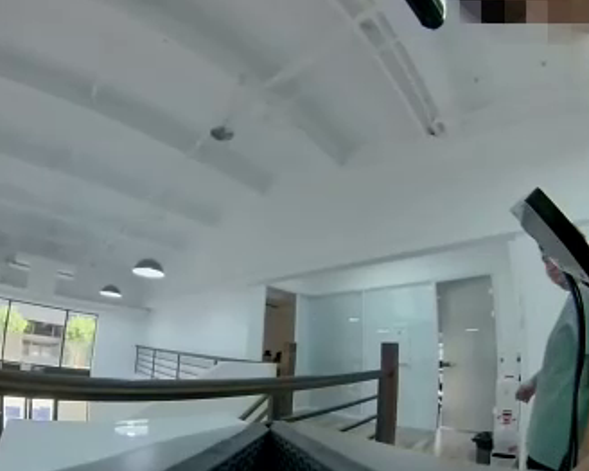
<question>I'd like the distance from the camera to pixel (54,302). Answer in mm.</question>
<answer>Around 5068 millimeters.</answer>
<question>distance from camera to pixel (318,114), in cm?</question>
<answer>The depth is 320.0 centimeters.</answer>
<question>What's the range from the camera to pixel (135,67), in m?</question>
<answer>Its depth is about 2.548 meters.</answer>
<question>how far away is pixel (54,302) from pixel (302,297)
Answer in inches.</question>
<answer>The distance is about 240.3 inches.</answer>
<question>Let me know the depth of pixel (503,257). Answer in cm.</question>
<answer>Approximately 377.7 centimeters.</answer>
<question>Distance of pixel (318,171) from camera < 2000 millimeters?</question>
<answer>no</answer>
